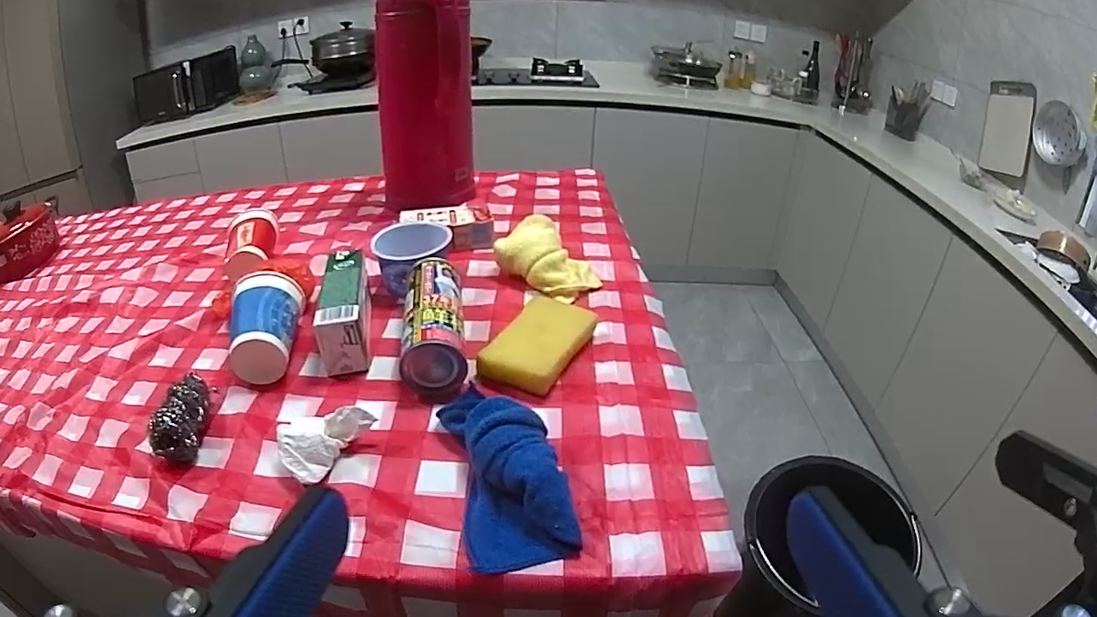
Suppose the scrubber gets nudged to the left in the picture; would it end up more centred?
no

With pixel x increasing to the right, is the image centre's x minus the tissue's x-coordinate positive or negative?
positive

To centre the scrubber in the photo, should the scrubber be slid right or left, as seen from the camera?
right

